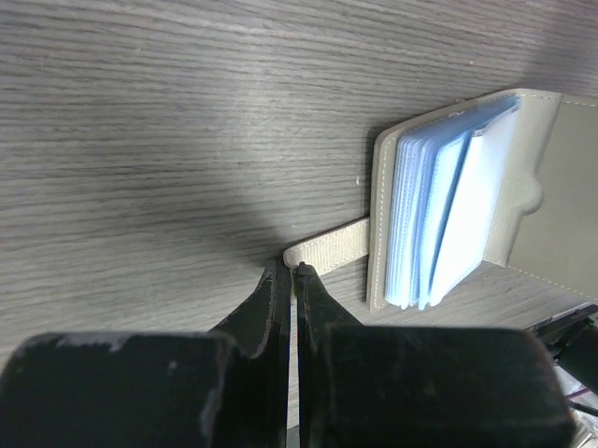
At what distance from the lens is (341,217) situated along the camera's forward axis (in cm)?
15.9

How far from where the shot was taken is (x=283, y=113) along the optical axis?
12.1 cm

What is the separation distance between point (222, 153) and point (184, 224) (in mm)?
28

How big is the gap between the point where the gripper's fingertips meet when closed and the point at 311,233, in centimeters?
1.8

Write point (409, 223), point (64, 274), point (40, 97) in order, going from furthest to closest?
point (409, 223) > point (64, 274) > point (40, 97)

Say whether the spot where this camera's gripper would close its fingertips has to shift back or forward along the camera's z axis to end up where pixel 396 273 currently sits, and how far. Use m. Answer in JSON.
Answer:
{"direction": "forward", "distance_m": 0.024}

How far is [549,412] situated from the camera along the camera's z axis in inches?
1.17

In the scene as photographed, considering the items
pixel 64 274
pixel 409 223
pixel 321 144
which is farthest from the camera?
pixel 409 223

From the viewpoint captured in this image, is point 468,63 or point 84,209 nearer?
point 84,209

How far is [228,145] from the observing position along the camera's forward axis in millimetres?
118

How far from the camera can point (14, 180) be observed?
0.095 m

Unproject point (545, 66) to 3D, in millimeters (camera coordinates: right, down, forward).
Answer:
(117, -76, 173)

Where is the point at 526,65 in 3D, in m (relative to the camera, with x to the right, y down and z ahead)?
(0.104, -0.074, 0.166)

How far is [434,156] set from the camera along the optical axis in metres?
0.138

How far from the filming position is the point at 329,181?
0.478ft

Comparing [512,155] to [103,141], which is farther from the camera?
[512,155]

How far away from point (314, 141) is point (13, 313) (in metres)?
0.112

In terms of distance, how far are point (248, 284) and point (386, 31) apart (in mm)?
108

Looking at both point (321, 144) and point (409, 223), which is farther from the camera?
point (409, 223)

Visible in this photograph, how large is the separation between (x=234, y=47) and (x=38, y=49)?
4.8 centimetres

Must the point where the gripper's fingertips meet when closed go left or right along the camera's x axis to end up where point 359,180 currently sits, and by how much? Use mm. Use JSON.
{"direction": "right", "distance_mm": 28}

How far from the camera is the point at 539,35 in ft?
0.528

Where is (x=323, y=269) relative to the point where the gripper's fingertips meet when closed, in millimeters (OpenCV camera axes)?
(14, 1, 18)

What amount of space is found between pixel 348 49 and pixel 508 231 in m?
0.131

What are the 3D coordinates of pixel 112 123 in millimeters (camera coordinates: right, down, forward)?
(-51, -28, 99)

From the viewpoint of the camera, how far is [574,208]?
0.531 ft

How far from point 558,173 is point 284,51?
0.438 ft
